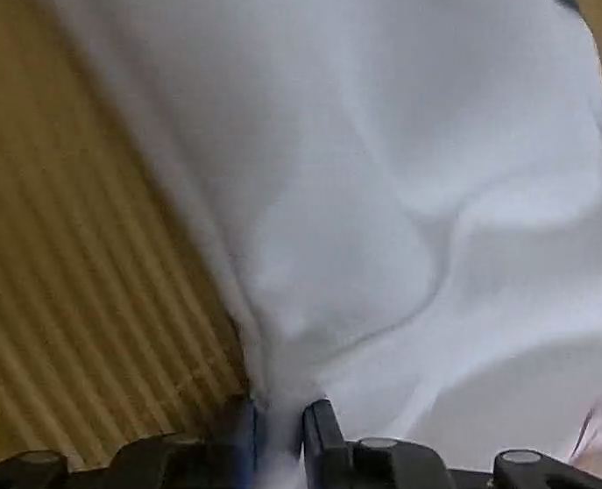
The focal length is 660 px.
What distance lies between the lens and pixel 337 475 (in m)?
0.101

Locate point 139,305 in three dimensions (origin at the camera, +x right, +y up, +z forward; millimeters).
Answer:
(-38, -14, 151)

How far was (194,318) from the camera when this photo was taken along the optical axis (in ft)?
0.519

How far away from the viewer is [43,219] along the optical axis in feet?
0.441

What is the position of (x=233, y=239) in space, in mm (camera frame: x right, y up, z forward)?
(-16, 1, 157)

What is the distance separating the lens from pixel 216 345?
0.527ft

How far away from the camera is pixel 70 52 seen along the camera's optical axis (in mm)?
137

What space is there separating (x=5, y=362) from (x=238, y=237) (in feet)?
0.204

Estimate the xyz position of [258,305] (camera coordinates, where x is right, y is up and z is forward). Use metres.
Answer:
(-0.010, -0.015, 0.159)

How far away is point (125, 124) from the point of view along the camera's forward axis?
0.147 metres

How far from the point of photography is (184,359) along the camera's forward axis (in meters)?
0.159

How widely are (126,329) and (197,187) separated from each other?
1.48 inches

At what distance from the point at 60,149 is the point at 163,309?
4.5 cm

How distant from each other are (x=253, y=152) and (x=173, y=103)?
2.2 centimetres

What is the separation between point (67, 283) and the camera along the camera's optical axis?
5.45 inches

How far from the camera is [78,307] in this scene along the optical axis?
0.461ft

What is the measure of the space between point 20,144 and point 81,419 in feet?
0.208

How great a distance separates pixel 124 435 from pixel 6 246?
5.3 centimetres
